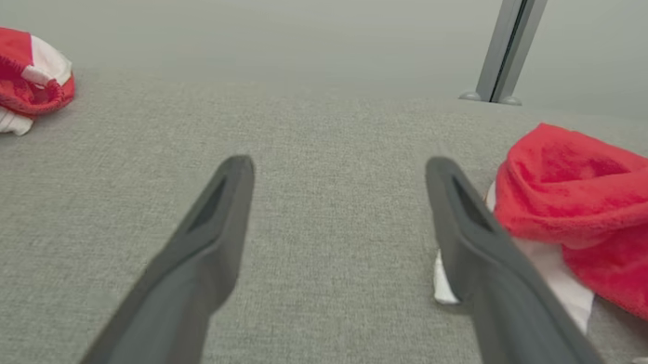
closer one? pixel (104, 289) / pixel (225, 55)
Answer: pixel (104, 289)
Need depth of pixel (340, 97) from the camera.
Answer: 41.0 cm
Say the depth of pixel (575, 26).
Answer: 67.1 cm
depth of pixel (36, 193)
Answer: 27.6 cm
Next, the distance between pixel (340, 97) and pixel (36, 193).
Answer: 24.1 cm
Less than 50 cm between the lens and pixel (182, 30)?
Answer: no
